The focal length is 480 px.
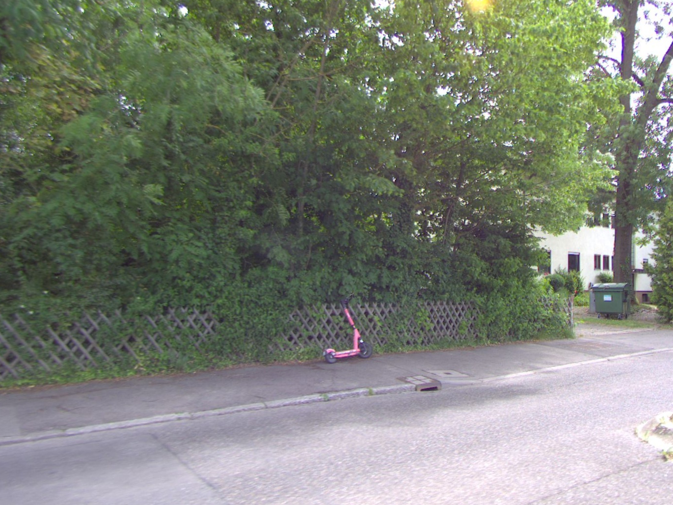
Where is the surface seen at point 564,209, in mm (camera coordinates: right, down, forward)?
(5071, -931, 10410)

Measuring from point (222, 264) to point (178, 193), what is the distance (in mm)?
1381

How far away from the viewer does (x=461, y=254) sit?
11394 mm

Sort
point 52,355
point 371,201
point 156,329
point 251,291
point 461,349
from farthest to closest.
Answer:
point 461,349 > point 371,201 > point 251,291 > point 156,329 > point 52,355

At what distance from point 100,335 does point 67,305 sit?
2.04 ft

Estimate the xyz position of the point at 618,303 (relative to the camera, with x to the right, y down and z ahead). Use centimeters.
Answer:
(1146, 200, 1868)

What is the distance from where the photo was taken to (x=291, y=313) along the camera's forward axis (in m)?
9.41

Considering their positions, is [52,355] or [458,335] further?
[458,335]

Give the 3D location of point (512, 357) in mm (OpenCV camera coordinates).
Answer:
(3692, 2109, 9766)

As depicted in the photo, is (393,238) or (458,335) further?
(458,335)

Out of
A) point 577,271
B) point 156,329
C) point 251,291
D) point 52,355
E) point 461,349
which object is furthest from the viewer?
point 577,271

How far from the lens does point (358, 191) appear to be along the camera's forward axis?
10.7 metres

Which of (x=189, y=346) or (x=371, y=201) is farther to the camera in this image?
(x=371, y=201)

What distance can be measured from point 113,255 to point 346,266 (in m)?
4.44

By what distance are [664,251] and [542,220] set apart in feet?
34.9

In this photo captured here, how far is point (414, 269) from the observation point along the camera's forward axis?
42.1 feet

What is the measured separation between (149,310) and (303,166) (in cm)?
403

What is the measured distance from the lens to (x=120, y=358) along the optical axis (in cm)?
768

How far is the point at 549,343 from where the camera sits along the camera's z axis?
11.2 metres

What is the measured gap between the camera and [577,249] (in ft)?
96.2

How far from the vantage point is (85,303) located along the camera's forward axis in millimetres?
7613

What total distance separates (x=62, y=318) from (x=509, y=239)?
1029 cm

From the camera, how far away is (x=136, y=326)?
7.80m
